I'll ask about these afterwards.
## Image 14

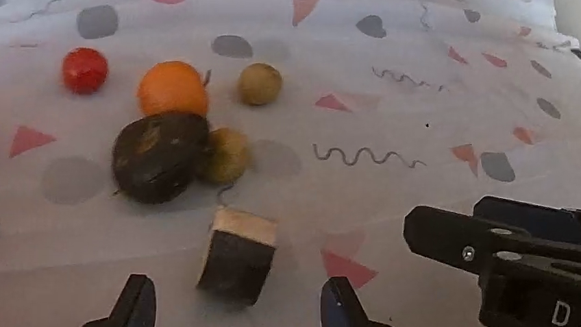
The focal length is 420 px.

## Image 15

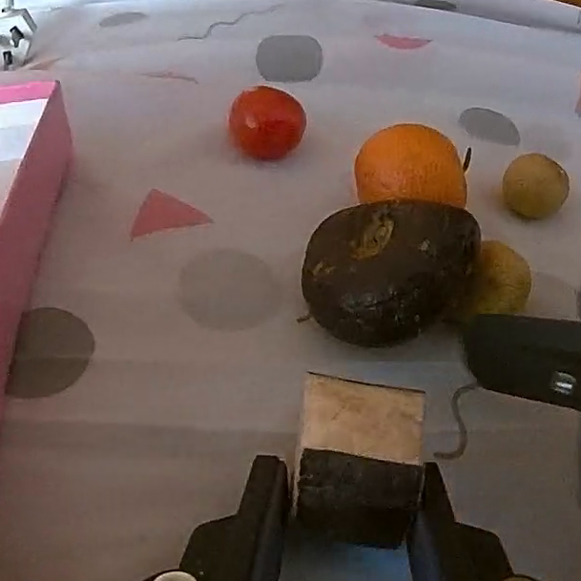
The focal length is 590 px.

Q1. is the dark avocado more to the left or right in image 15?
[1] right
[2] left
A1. [1] right

